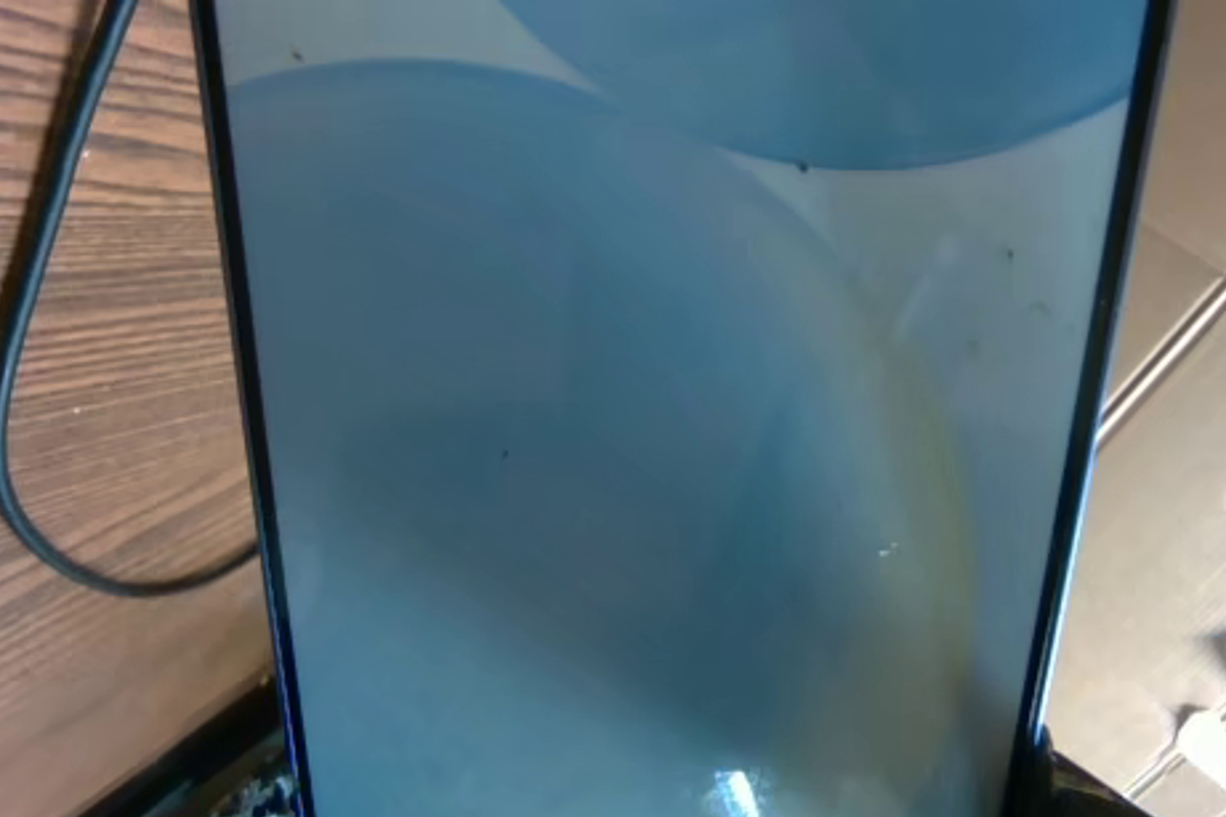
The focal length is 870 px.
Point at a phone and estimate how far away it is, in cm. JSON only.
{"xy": [676, 254], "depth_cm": 6.7}
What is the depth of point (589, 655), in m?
0.08
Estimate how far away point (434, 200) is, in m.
0.07
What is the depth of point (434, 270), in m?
0.07
